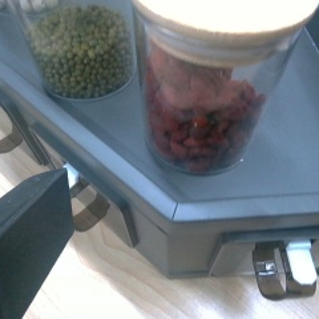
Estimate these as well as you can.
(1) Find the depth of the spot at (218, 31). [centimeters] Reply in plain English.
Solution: That's 8.5 cm.
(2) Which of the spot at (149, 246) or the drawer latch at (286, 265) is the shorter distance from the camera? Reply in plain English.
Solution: The drawer latch at (286, 265) is the nearer one.
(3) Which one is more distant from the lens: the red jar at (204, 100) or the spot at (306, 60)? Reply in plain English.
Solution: The spot at (306, 60) is further away.
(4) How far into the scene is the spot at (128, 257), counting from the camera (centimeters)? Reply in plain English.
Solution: The spot at (128, 257) sits about 24.7 cm away.
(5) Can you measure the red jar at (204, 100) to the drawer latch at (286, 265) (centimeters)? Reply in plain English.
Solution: About 9.8 cm, straight-line.
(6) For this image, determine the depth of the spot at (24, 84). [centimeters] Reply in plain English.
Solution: Around 17.0 cm.
